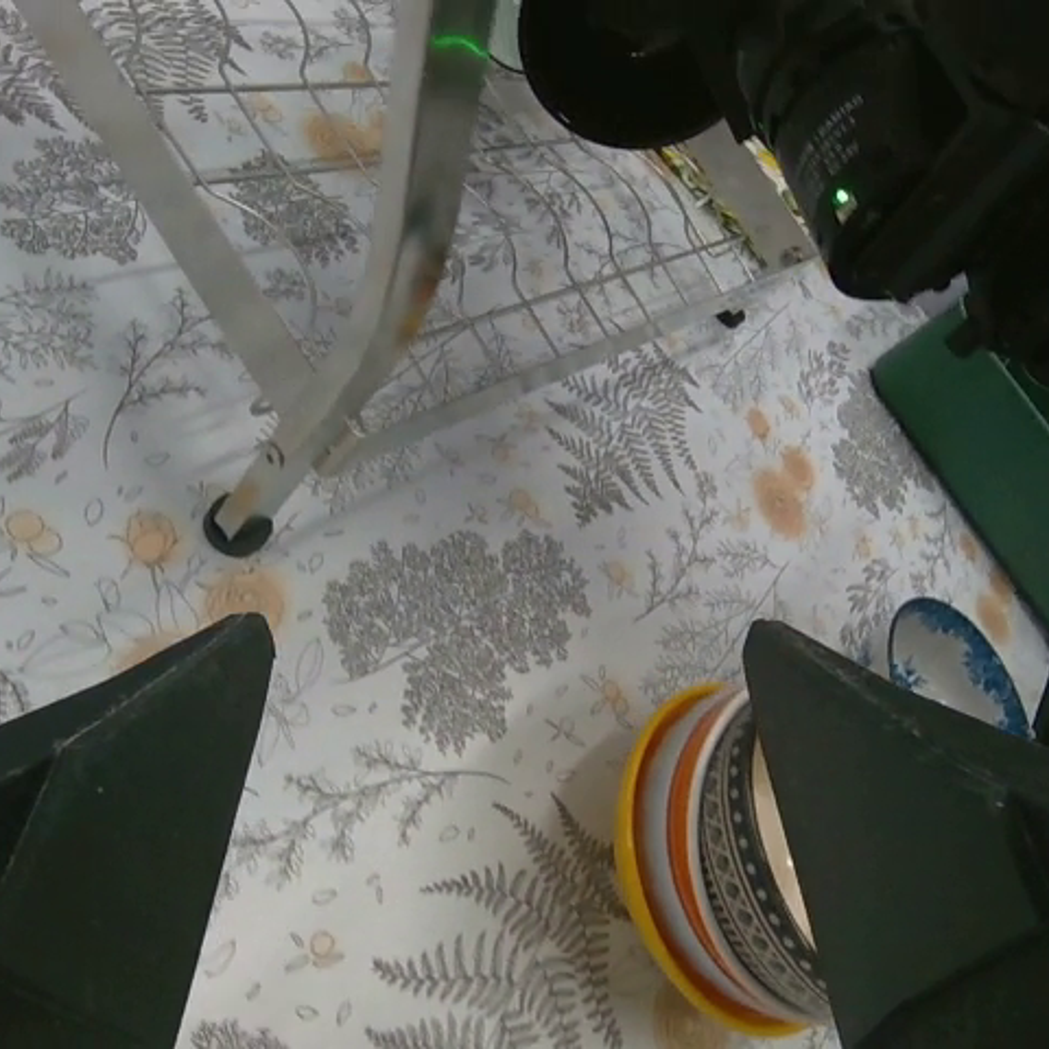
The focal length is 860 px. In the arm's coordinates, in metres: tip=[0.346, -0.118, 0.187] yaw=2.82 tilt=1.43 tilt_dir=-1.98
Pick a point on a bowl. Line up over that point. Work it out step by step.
Bowl: at (947, 661)
Spot straight below the gripper: (226, 812)
Gap right in the picture: about 0.374 m
Gap up in the picture: about 0.123 m
Picture right, in the arm's axes = (cos(yaw), sin(yaw)) = (cos(2.82), sin(2.82)) = (-0.949, 0.316)
Picture up, in the arm's axes = (-sin(yaw), cos(yaw)) = (-0.316, -0.949)
Move = gap right * picture right + gap up * picture up = 0.374 * (-0.949, 0.316) + 0.123 * (-0.316, -0.949) = (-0.394, 0.001) m
New position = tip + move = (0.346, -0.118) + (-0.394, 0.001) = (-0.048, -0.117) m
Length of the move = sqrt((-0.394)^2 + 0.001^2) = 0.394 m
Already lined up (within 0.02 m)? 0.394 >= 0.02, so no
